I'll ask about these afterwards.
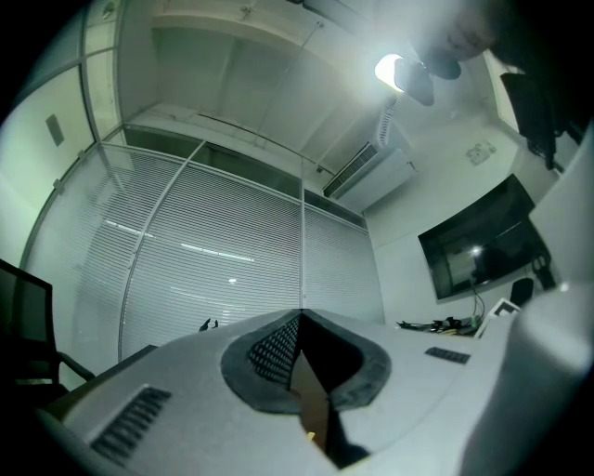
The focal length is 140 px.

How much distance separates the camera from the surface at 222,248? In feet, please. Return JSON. {"estimate_ft": 3.1}
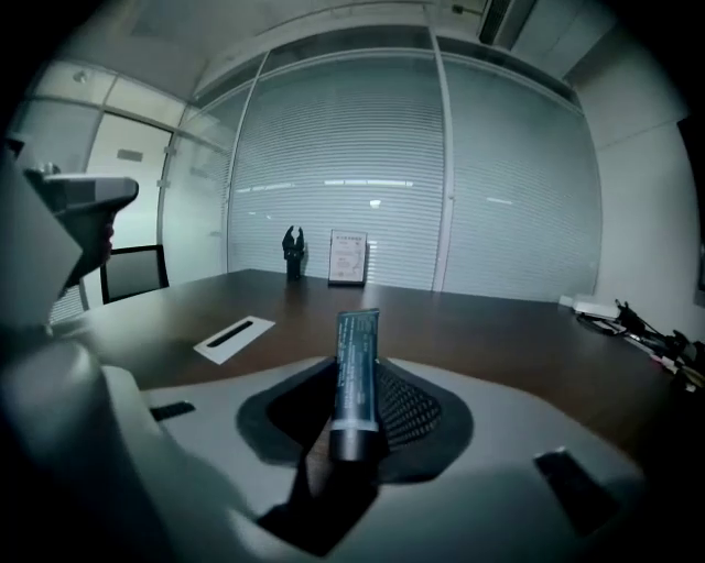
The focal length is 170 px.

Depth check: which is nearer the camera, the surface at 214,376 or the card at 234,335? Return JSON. {"estimate": "surface at 214,376"}
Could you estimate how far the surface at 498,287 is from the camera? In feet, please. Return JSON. {"estimate_ft": 2.2}
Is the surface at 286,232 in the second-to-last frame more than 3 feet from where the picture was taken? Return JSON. {"estimate": true}
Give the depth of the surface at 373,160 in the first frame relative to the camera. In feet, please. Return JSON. {"estimate_ft": 4.7}
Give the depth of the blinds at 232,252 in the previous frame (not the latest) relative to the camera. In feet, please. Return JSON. {"estimate_ft": 3.2}
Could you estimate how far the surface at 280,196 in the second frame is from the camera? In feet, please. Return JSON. {"estimate_ft": 2.7}
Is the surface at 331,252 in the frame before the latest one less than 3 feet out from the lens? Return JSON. {"estimate": false}
